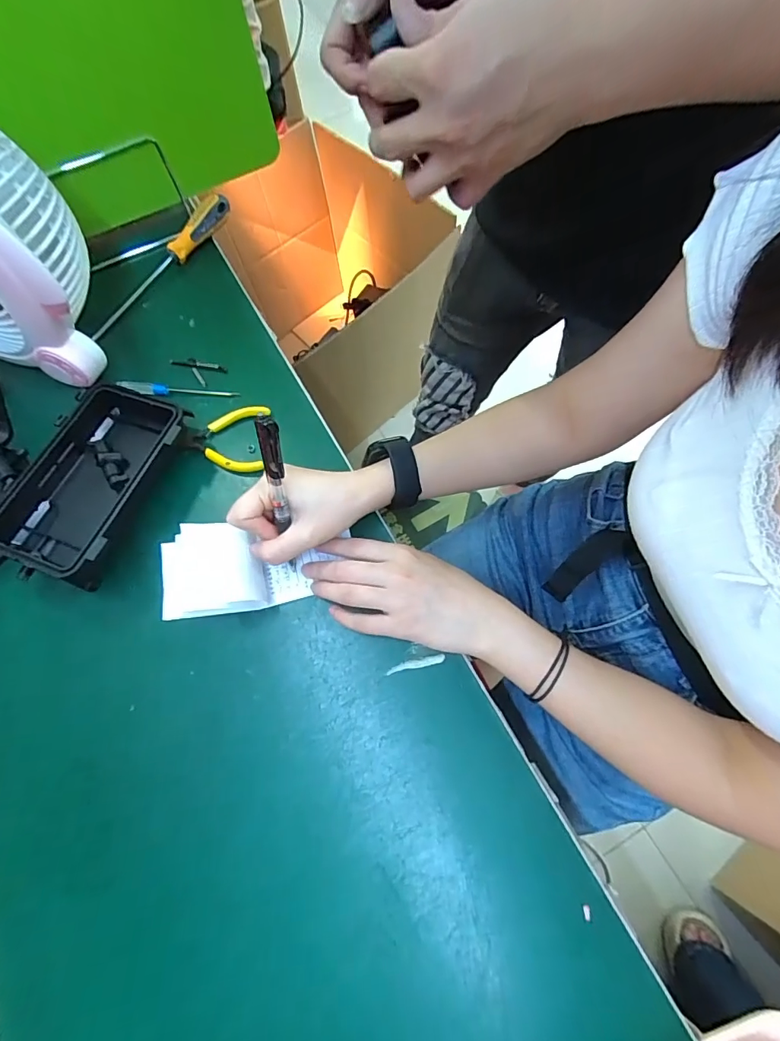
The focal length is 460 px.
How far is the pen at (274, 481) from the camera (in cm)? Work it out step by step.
Opposite edges: (264, 415), (285, 530)
Real size across the view ≈ 9.0 cm
Size in pixels = √((285 − 264)² + (530 − 415)²) = 117 px
Depth = focal length × real size / size in pixels = 460 × 9.0 / 117 = 35.4 cm
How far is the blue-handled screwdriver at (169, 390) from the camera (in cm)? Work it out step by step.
Opposite edges: (114, 384), (237, 397)
Real size across the view ≈ 12.7 cm
Size in pixels = √((237 − 114)² + (397 − 384)²) = 124 px
Depth = focal length × real size / size in pixels = 460 × 12.7 / 124 = 47.1 cm
